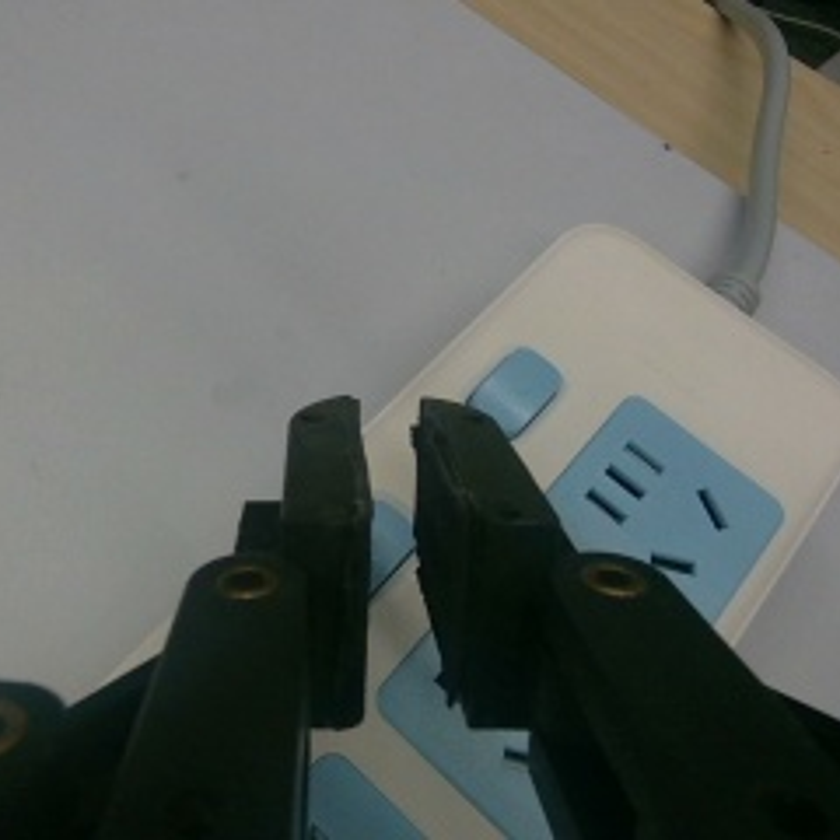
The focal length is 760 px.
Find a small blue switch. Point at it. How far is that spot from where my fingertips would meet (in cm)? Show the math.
Where the fingertips would meet: pixel (380, 463), depth ≈ 11.2 cm
Small blue switch: pixel (512, 383), depth ≈ 13.9 cm
Forward = object depth - fingertip depth = 13.9 - 11.2 = 2.7 cm
Right of the fingertips ≈ 2.6 cm
Down from the fingertips ≈ -1.3 cm
Distance = √(forward² + right² + down²) = √(2.7² + 2.6² + (-1.3)²) = 4.0 cm
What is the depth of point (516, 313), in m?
0.147
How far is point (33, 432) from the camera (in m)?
0.161
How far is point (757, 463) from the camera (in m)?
0.137
